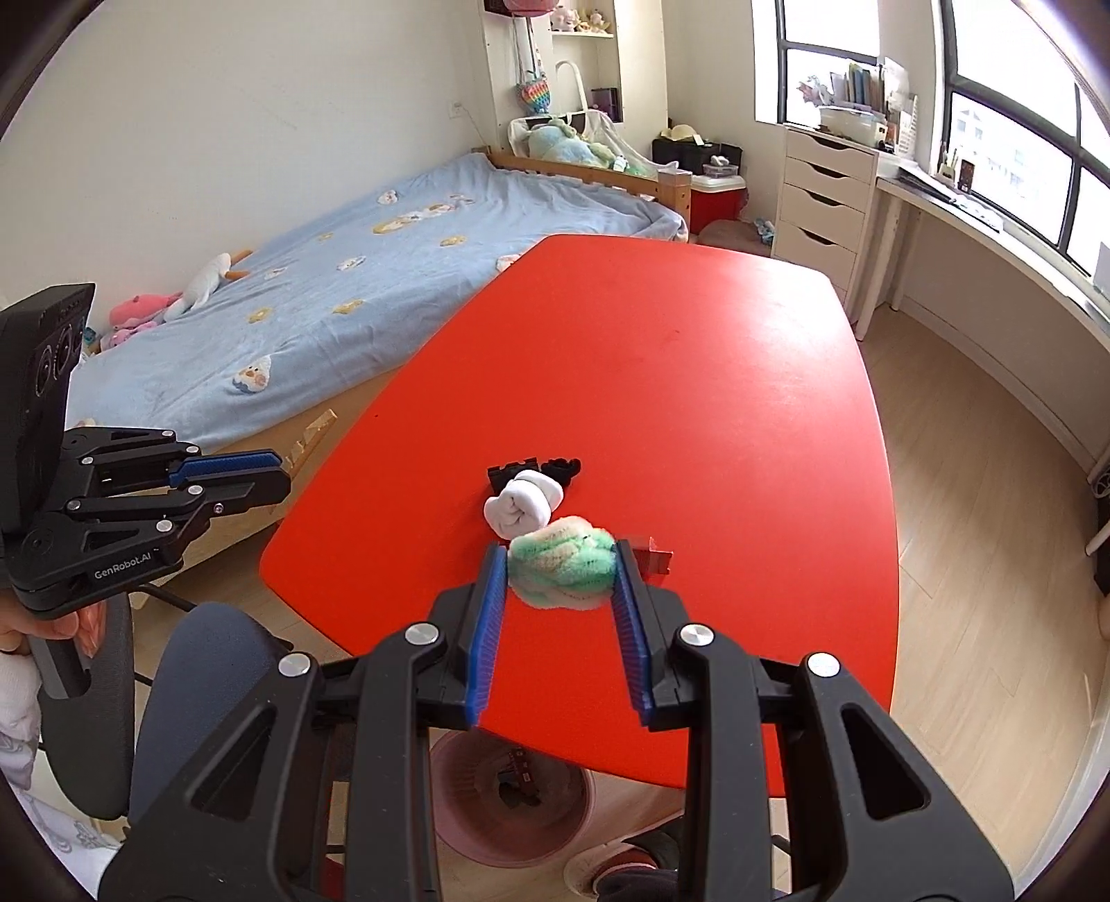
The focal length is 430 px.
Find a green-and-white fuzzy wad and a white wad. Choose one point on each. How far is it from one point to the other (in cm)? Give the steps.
Green-and-white fuzzy wad: pixel (562, 569), depth ≈ 11.0 cm
White wad: pixel (522, 507), depth ≈ 28.7 cm
Gap across the image ≈ 2.5 cm
Depth gap = 28.7 - 11.0 = 17.7 cm
Straight-line distance = √(gap across the image² + depth gap²) = √(2.5² + 17.7²) = 17.9 cm
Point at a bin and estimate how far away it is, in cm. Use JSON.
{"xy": [510, 805], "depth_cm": 48.4}
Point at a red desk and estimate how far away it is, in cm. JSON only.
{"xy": [694, 389], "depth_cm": 40.4}
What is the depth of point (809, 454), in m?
0.334
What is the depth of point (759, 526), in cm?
29.6
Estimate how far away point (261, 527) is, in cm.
72.9
